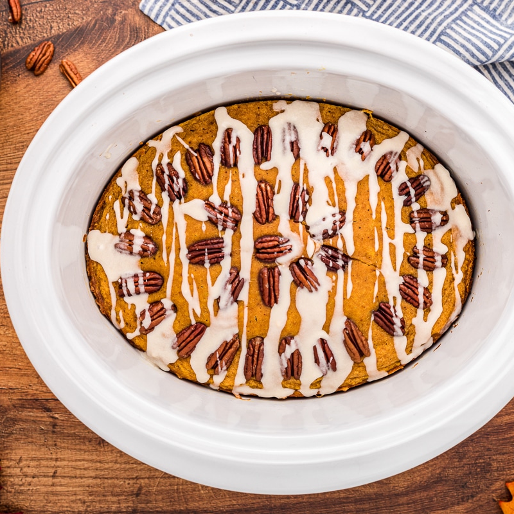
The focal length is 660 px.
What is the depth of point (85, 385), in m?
0.41
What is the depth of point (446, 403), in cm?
41.0
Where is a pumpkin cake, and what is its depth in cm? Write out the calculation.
Pixel: (280, 248)
Opposite edges: (88, 251), (471, 248)
Size in pixels = √((471 - 88)² + (251 - 248)²) = 383 px
Real size ≈ 25.5 cm
Distance from the camera = focal length · real size / size in pixels = 660 · 25.5 / 383 = 43.9 cm
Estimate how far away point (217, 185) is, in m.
0.44
